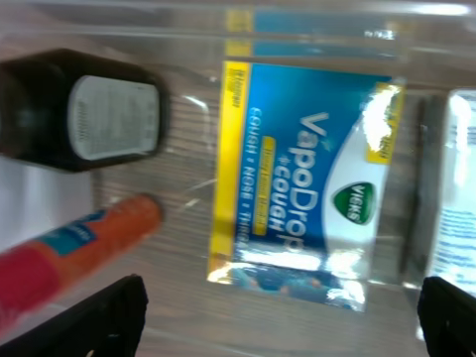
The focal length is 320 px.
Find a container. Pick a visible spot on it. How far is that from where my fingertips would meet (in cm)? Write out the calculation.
Where the fingertips would meet: at (277, 295), depth: about 9.5 cm
Container: at (67, 107), depth: about 13.4 cm
Forward = object depth - fingertip depth = 13.4 - 9.5 = 3.9 cm
Right of the fingertips: about -8.8 cm
Down from the fingertips: about -6.4 cm
Distance = sqrt(forward^2 + right^2 + down^2) = sqrt(3.9^2 + (-8.8)^2 + (-6.4)^2) = 11.6 cm
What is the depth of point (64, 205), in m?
0.218
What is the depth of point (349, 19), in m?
0.165
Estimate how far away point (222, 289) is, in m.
0.207
